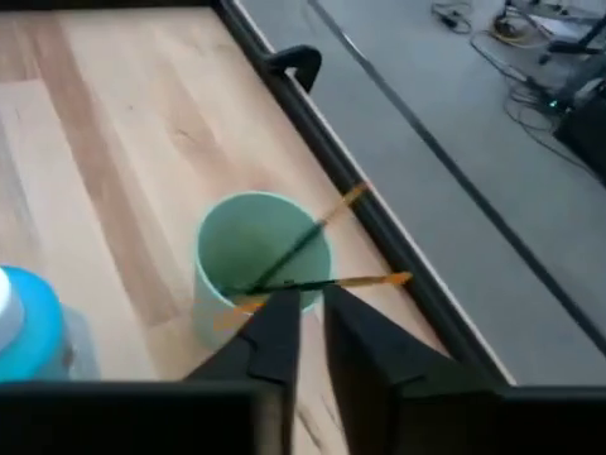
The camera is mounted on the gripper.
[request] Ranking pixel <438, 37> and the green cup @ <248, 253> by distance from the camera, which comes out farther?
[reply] Pixel <438, 37>.
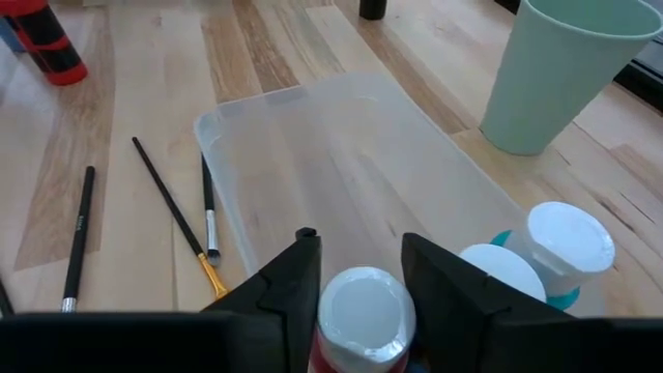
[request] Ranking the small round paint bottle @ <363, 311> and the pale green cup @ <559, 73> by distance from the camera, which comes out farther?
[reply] The pale green cup.
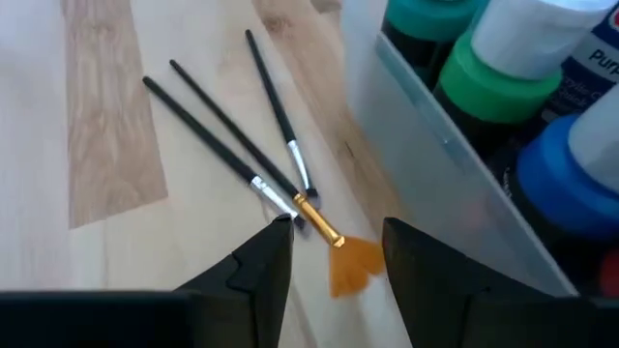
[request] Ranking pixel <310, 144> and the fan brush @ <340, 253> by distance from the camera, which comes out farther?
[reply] Pixel <310, 144>.
